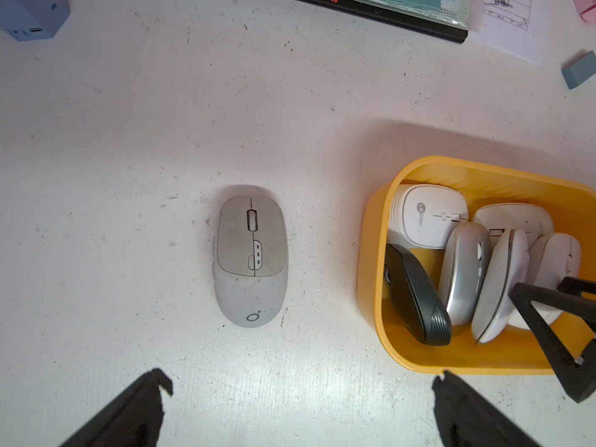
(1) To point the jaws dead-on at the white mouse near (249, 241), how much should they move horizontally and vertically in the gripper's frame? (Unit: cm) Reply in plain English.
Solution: The in-plane displacement from the gripper axis to the white mouse near (249, 241) amounts to 3.9cm left and 2.6cm down.
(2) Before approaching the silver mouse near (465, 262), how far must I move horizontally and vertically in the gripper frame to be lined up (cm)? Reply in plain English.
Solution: In the gripper's own frame, pointing the fingers straight at the silver mouse near (465, 262) calls for a shift of 15.8cm right and 6.0cm down.
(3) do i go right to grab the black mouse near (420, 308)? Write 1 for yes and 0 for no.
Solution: 1
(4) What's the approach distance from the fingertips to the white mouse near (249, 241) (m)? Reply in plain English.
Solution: The axial distance from the jaws to the white mouse near (249, 241) is 0.142m.
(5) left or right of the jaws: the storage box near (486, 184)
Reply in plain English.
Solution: Relative to the gripper, the storage box near (486, 184) is on the right.
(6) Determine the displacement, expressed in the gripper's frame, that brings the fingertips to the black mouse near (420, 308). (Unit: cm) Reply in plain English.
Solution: The TCP reaches the black mouse near (420, 308) after a tool-frame translation of 10.1cm right, 7.3cm down and 12.0cm forward.
